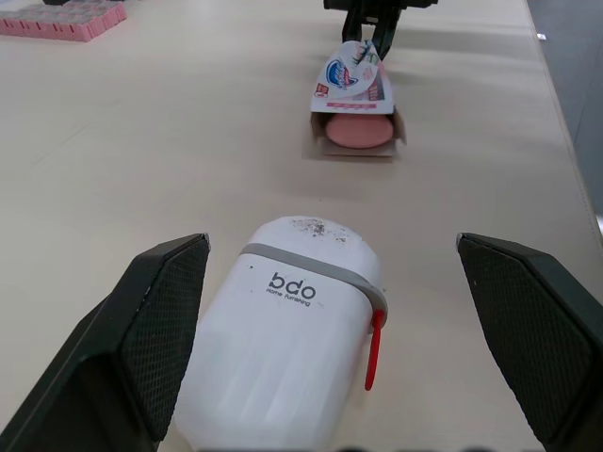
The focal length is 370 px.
closest to cam between the pink soap bar located at [358, 130] and point [542, 430]?
Point [542, 430]

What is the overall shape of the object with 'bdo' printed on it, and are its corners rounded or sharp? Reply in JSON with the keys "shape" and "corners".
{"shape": "oblong box", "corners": "rounded"}

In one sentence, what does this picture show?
A gripper's two dark fingers reach toward a white case on a pale tabletop, with an open package holding something pink farther back.

In this photo, does point [105, 302] lie less than 100 mm from the point the shot was taken from? Yes or no?
Yes

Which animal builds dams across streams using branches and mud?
The beaver builds dams across streams using branches and mud.

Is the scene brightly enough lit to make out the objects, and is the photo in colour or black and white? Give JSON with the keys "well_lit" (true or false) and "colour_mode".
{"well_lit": true, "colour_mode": "colour"}

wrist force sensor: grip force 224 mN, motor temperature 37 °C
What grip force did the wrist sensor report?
224 mN

Which is the more distant of point [244, 439] and point [306, 202]?
Point [306, 202]

